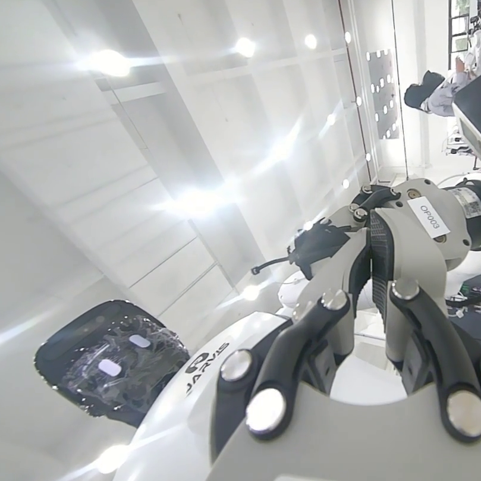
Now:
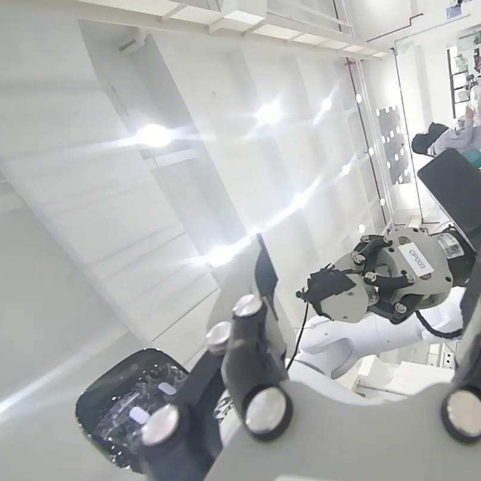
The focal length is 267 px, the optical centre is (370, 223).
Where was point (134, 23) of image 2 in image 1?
out of view
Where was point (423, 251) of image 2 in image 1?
[437, 207]
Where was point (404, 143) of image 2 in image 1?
[394, 94]
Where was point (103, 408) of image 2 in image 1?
[68, 360]
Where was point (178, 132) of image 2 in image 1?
[138, 60]
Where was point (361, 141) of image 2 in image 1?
[348, 88]
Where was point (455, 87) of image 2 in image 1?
[453, 33]
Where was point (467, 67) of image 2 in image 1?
[468, 10]
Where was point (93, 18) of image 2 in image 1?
out of view
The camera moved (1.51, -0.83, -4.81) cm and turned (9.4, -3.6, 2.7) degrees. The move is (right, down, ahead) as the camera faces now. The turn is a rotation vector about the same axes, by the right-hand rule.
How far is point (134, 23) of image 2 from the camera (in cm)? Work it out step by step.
In image 1: out of view, so can't triangulate
Estimated depth ≈ 363.9 cm
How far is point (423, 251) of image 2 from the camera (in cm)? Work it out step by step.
In image 1: (437, 207)
Lens distortion: small
With the camera's turn undone = (437, 207) rotated by (-9.4, 3.6, -2.7) degrees = (456, 247)
Shift in x = 456 - 423 = 33 px
Pixels from centre = 456 - 370 = 86 px
Depth = (focal length × move right - pixels from centre × move ahead) / shift = (267 × 1.51 - 86 × (-4.81)) / 33 = (403.17 - (-413.66)) / 33 = 816.83 / 33 = 24.8 cm
